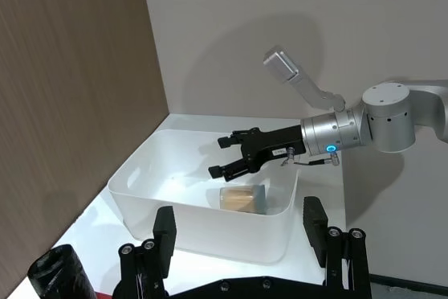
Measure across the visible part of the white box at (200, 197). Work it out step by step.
Real size ≈ 21.8 cm
Opposite edges: (191, 251), (212, 132)
Size in the image = √((212 − 191)² + (251 − 132)²) = 121 px
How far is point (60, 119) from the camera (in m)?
0.57
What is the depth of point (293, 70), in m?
0.41
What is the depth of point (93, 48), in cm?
64.2
